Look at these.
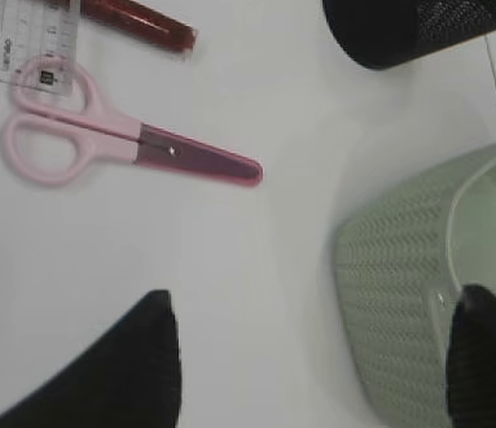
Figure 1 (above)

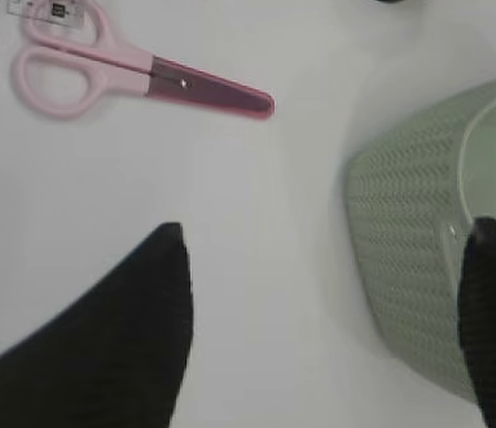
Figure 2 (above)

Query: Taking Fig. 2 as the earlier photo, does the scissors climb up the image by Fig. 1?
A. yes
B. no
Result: B. no
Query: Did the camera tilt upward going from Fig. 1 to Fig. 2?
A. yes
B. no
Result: B. no
